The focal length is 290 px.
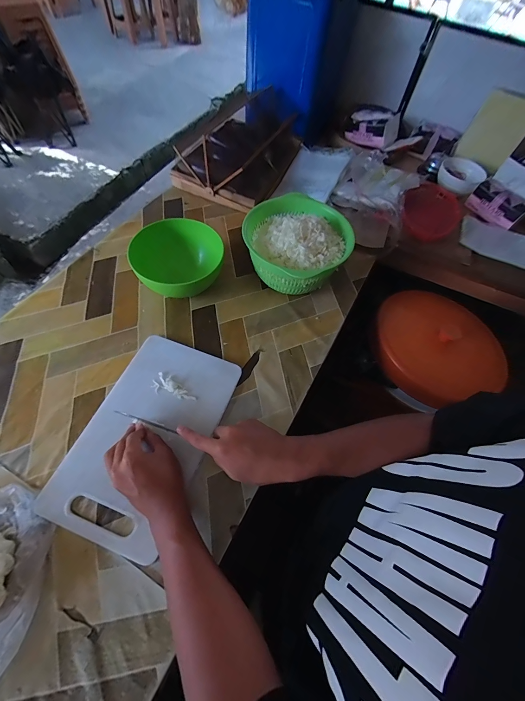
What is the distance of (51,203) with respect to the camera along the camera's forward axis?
80.85 inches

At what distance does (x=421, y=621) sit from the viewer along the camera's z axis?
210 millimetres

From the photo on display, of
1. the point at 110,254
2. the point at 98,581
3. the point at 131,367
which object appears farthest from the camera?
the point at 110,254

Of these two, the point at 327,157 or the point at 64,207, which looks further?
the point at 64,207

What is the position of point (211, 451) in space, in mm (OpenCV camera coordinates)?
(-72, 141, 410)

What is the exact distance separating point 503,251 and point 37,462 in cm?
114.3

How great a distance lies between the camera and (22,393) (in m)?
0.510

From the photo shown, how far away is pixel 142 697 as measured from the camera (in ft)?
1.126

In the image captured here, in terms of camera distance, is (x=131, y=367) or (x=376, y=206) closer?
(x=131, y=367)

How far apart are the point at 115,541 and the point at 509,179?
3.906ft

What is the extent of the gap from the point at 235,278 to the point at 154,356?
0.255m

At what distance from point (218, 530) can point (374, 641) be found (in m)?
0.255

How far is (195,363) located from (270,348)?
151 mm

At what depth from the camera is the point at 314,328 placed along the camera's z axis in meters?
0.624

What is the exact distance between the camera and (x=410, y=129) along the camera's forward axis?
963mm

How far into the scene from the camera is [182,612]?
1.033 feet

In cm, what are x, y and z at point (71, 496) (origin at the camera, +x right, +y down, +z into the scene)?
(-28.3, 21.6, 43.3)

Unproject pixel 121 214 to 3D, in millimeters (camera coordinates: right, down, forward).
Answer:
(-1029, -995, 2141)

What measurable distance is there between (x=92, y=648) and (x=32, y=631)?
77mm

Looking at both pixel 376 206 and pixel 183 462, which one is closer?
pixel 183 462

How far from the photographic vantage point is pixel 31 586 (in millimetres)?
376

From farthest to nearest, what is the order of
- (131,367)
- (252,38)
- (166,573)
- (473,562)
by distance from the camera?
(252,38) → (131,367) → (166,573) → (473,562)

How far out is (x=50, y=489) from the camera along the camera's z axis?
433 millimetres
